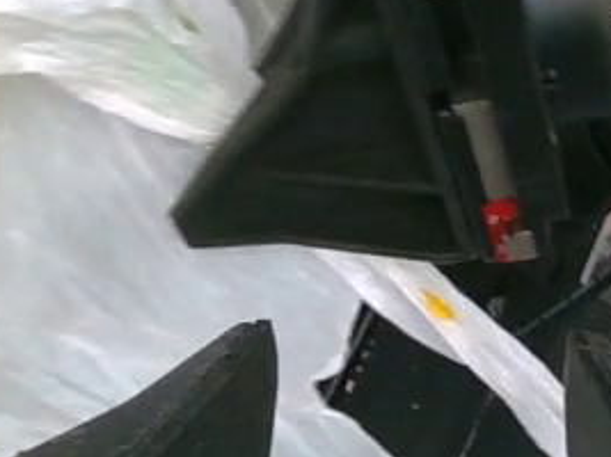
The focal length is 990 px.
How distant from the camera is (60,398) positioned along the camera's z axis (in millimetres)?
309

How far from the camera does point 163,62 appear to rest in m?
0.235

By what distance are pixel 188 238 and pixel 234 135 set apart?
0.037 meters

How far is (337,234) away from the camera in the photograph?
248 mm

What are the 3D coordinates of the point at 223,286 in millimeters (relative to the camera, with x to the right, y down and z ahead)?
(-24, 18, 313)

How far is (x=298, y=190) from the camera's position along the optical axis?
0.802 ft

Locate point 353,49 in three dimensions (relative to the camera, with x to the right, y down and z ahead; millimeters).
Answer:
(10, -36, 201)

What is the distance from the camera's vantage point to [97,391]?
310 mm

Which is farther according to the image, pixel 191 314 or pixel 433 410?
pixel 433 410

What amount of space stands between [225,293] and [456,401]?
169mm

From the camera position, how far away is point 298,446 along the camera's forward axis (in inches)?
11.64

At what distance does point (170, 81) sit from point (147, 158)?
72 mm

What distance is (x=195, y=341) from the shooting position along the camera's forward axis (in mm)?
313

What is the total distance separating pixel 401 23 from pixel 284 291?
14.3 centimetres

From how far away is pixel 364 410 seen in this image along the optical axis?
0.428 metres

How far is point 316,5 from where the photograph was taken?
193mm

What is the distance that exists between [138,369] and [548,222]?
5.84 inches

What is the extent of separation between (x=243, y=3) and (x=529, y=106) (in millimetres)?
284

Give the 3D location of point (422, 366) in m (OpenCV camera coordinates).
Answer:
(0.053, 0.062, 0.441)
